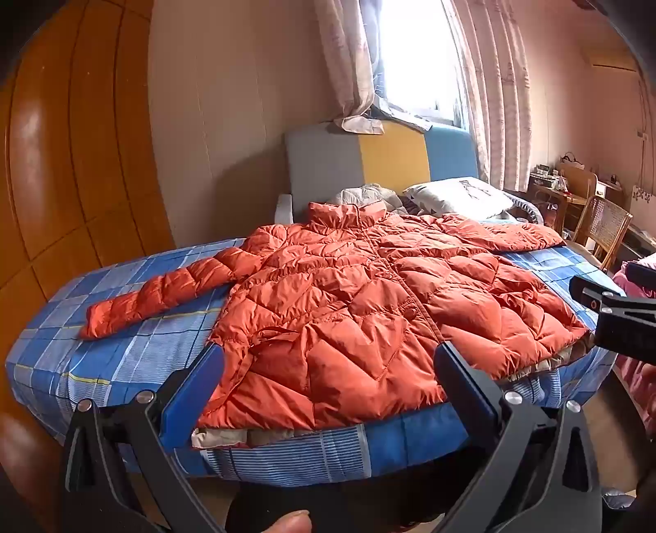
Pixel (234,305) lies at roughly 340 mm from the camera.
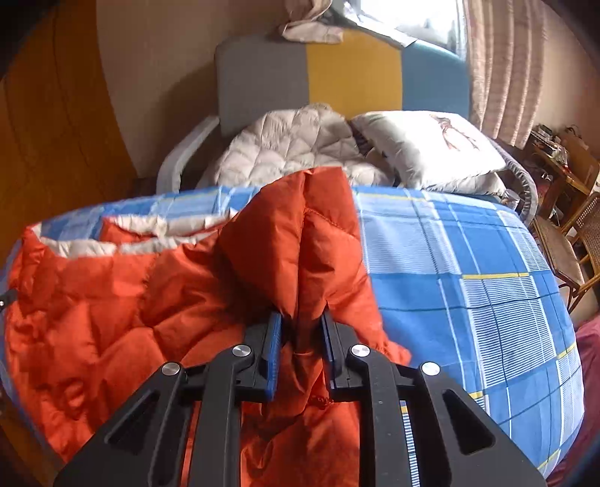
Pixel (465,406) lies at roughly 43 mm from the camera.
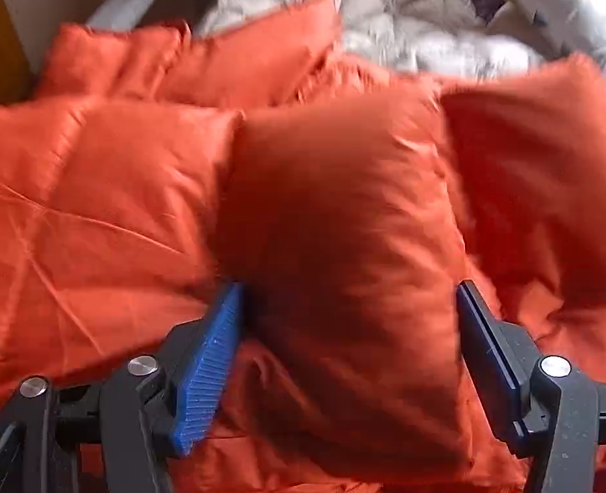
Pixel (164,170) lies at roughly 127 mm from the camera.
